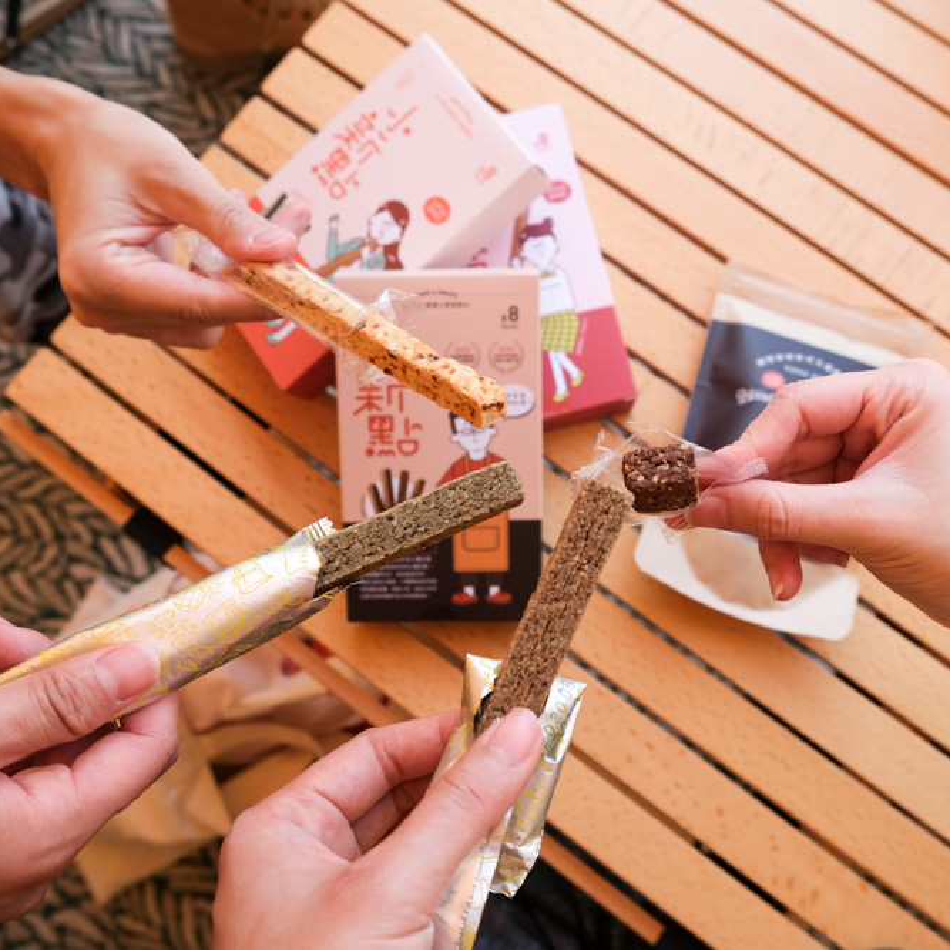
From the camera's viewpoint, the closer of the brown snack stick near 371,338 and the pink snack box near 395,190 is the brown snack stick.
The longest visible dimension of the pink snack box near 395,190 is 15 centimetres.
